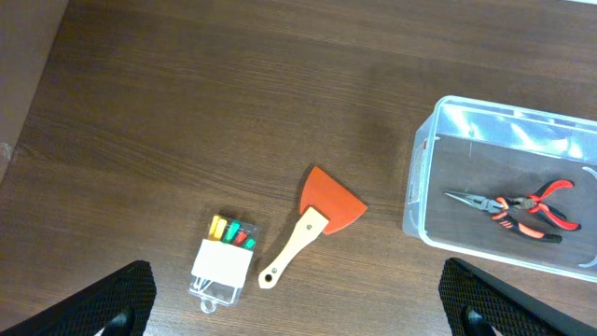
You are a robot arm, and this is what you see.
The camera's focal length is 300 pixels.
How far is the spot at pixel (537, 230) from where the picture was taken?
Answer: 17.0 inches
Estimate the true distance between the spot at pixel (347, 175) and the spot at pixel (455, 188).
Answer: 6.3 inches
Q: distance between the spot at pixel (68, 87) and the spot at pixel (466, 133)?
Answer: 25.0 inches
